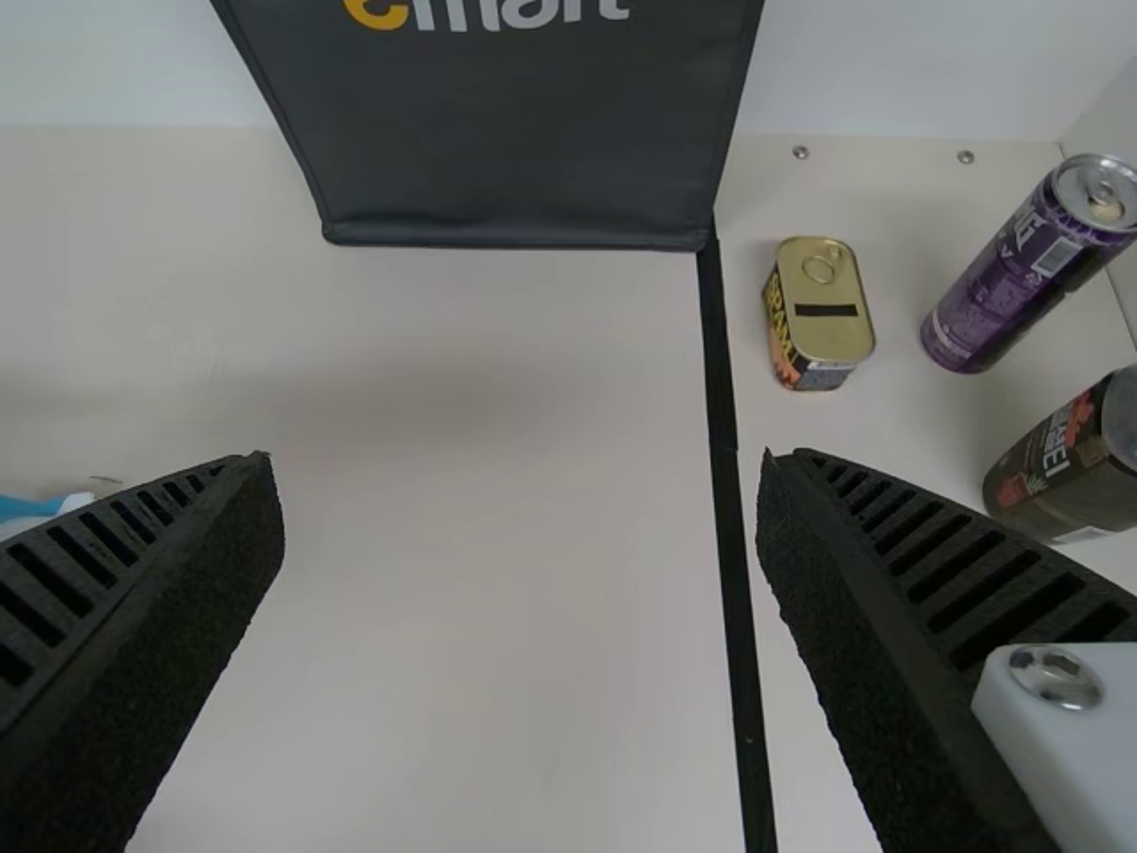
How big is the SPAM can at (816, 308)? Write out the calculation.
Physical size: about 10.9 cm
Edges: (804, 237), (830, 390)
Size in pixels = sqrt((830 - 804)^2 + (390 - 237)^2) = 155 px
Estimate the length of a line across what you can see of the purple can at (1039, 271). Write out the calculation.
Physical size: about 5.3 cm
Edges: (1002, 229), (1062, 297)
Size in pixels = sqrt((1062 - 1002)^2 + (297 - 229)^2) = 91 px
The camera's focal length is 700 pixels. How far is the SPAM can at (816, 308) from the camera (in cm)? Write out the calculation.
Depth = focal length * physical size / size in pixels = 700 * 10.9 / 155 = 49.2 cm
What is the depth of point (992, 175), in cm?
58.2
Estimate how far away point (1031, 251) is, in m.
0.39
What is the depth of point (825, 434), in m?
0.48
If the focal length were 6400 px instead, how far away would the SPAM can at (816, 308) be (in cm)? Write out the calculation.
Depth = focal length * physical size / size in pixels = 6400 * 10.9 / 155 = 450.1 cm
